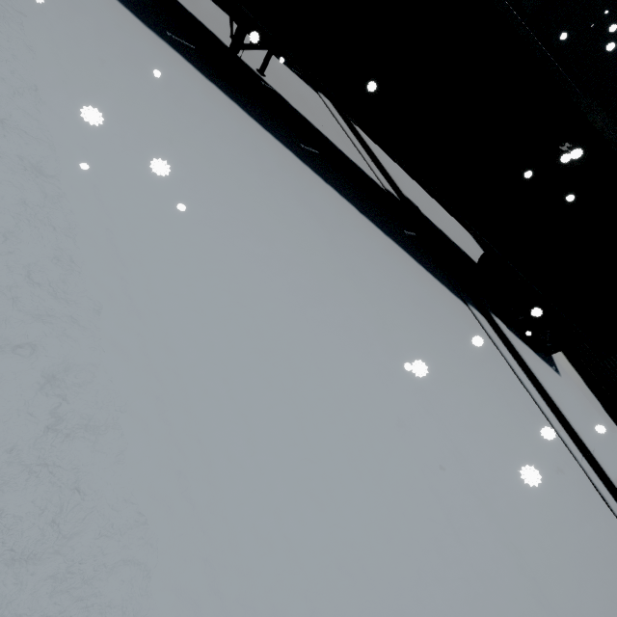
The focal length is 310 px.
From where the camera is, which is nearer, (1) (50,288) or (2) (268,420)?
(1) (50,288)

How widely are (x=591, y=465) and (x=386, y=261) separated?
22.3 feet

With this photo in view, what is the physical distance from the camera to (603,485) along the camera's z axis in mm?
7066

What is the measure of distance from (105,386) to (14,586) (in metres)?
1.19

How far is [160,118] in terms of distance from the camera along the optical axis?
4.90 meters

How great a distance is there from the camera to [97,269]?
9.81ft

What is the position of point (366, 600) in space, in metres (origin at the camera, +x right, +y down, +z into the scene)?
(0.52, 2.62, 2.78)

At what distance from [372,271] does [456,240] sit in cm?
581

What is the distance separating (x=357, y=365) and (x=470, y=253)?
8.45 meters

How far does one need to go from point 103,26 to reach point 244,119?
2.67m

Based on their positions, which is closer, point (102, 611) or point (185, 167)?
point (102, 611)

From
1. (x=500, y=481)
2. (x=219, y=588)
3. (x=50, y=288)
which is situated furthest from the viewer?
(x=500, y=481)

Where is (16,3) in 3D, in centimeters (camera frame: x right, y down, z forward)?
(-412, -431, 436)

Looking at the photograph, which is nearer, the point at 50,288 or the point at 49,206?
the point at 50,288

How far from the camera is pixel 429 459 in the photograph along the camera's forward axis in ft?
14.0

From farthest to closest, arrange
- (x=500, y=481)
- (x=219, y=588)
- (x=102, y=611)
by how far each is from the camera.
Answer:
(x=500, y=481)
(x=219, y=588)
(x=102, y=611)

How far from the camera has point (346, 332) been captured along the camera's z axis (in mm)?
4699

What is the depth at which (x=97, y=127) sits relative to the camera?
13.1 ft

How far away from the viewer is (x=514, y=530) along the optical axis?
4484mm

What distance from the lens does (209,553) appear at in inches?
90.9

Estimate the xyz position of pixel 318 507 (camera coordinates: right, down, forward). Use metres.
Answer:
(0.10, 1.92, 2.98)

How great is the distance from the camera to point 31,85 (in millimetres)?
3707

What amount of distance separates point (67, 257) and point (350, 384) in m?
3.40
